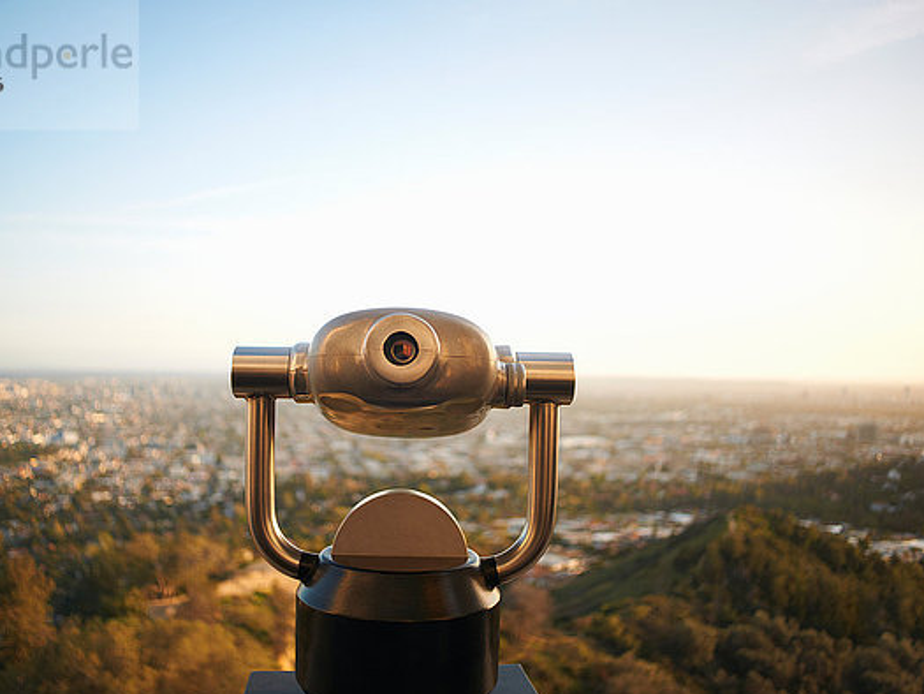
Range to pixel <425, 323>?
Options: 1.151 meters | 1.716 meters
1.151 meters
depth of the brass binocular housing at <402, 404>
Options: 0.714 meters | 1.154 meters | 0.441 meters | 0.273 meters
1.154 meters
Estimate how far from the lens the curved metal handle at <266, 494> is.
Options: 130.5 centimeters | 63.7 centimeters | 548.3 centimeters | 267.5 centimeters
130.5 centimeters
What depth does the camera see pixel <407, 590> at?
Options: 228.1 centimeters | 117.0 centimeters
117.0 centimeters
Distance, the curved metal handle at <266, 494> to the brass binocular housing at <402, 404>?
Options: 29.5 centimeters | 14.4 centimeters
29.5 centimeters
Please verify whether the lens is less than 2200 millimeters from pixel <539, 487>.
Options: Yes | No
Yes
